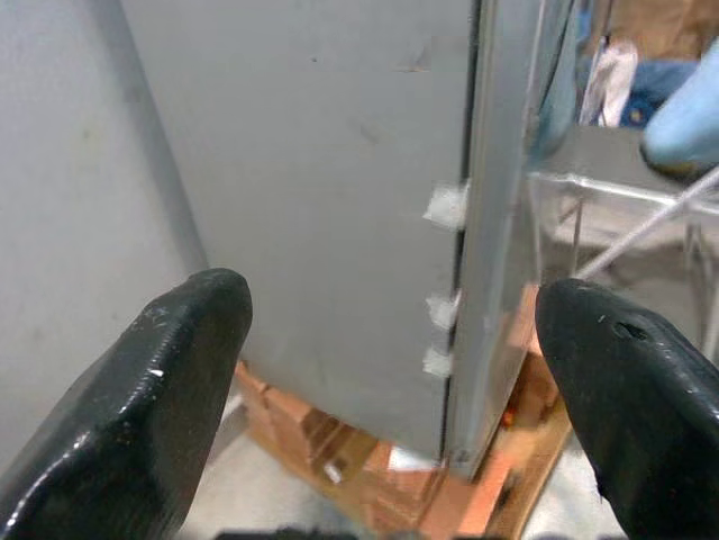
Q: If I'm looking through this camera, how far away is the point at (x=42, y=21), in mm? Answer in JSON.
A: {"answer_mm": 503}
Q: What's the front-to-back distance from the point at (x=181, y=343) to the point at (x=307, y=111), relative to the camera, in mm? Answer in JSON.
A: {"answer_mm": 345}
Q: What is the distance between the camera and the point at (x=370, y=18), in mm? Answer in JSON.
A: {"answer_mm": 330}
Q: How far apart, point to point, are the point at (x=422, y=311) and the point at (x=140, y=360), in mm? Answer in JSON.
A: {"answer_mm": 422}
